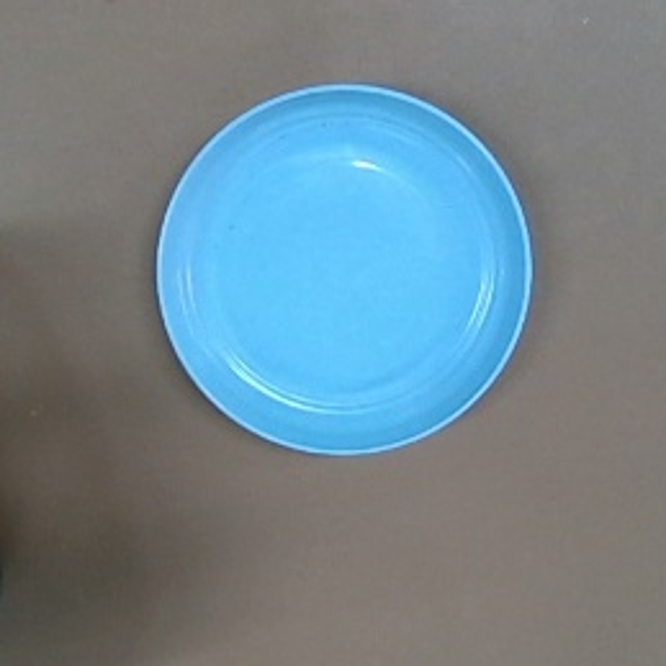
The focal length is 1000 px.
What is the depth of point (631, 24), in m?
0.52
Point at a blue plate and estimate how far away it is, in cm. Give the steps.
Position in the image: (345, 243)
Endpoints: (158, 270), (531, 270)
Apparent span = 531 - 158 = 373 px
Physical span: about 19.9 cm
Distance from the camera = focal length * physical span / apparent span = 1000 * 19.9 / 373 = 53.4 cm
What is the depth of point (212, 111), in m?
0.54
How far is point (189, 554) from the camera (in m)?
0.59
